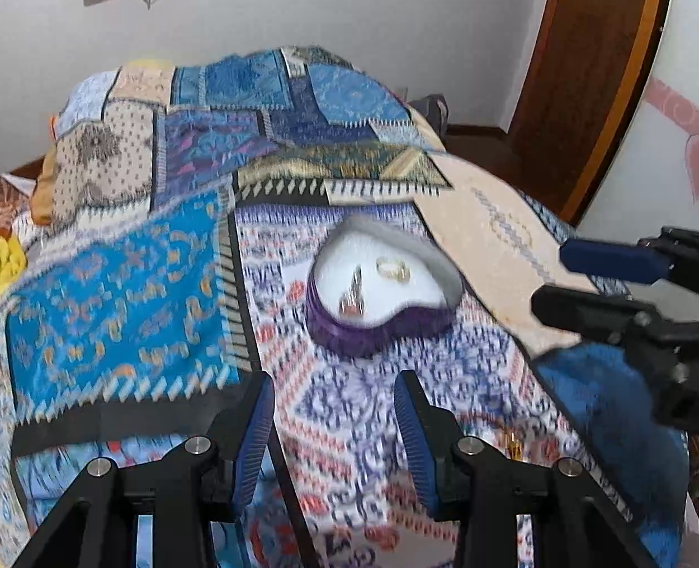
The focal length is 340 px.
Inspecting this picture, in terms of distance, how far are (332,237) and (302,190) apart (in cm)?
9.1

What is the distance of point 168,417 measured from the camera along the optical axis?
0.512 ft

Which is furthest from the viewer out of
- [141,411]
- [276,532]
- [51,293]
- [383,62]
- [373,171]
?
[383,62]

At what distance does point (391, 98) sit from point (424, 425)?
30.57 inches

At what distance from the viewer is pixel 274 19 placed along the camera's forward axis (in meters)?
1.085

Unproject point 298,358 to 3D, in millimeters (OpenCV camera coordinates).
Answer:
(-31, 45, 204)

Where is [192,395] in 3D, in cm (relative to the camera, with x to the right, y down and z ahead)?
(-8.7, 6.2, 17.0)

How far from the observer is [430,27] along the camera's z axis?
133.2 centimetres

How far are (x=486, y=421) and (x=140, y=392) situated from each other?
20.0 centimetres

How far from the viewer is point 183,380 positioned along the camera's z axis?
0.175 meters

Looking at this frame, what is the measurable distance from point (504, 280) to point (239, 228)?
0.224 m

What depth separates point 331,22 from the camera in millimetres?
1179

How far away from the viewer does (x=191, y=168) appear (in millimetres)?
438

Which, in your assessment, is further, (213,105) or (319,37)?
(319,37)

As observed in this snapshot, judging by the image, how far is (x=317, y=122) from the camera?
619 millimetres

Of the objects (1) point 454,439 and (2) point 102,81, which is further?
(2) point 102,81

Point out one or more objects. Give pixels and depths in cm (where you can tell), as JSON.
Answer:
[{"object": "gold ring", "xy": [395, 269]}, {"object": "silver stone ring", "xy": [352, 294]}, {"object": "wooden door", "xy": [598, 56]}, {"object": "purple heart-shaped jewelry box", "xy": [368, 333], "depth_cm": 19.1}]

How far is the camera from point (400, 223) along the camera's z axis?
0.994 feet
